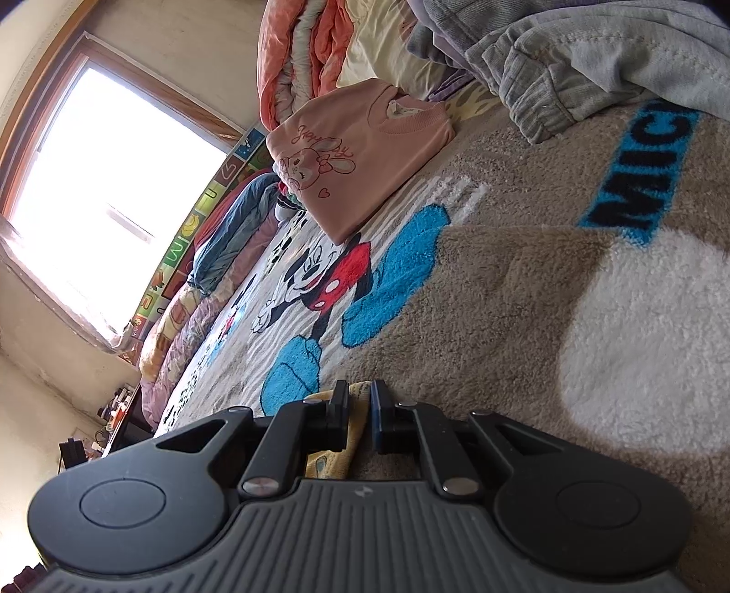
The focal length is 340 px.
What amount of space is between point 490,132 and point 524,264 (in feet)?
0.47

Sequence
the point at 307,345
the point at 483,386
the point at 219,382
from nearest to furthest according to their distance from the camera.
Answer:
the point at 483,386
the point at 307,345
the point at 219,382

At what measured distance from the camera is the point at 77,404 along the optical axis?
1.81m

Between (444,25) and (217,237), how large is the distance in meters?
1.27

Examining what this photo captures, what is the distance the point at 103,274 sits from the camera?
1610mm

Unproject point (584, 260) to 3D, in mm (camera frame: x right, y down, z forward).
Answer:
(73, -15, 93)

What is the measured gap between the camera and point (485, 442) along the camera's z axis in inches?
2.70

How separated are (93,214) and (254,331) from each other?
1.87 m

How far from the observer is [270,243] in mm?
1108

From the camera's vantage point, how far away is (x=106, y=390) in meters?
1.83

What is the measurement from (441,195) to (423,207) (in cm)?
1.7

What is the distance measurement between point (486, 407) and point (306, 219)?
621 mm

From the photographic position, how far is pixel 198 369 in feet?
2.94

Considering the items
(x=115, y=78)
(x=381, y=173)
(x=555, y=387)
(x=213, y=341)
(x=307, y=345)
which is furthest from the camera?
(x=115, y=78)

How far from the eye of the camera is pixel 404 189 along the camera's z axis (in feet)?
0.97

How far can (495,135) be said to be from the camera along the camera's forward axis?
0.651 ft

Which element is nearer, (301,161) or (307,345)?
(307,345)

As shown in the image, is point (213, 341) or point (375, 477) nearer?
point (375, 477)

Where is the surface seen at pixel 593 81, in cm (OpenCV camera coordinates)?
(11.5, -11.2, 11.0)

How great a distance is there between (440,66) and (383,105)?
132mm

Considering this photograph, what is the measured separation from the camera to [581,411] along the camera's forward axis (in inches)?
2.76

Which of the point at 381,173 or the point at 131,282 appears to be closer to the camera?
the point at 381,173

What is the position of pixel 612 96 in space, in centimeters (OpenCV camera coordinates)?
(12.2, -10.2, 10.6)
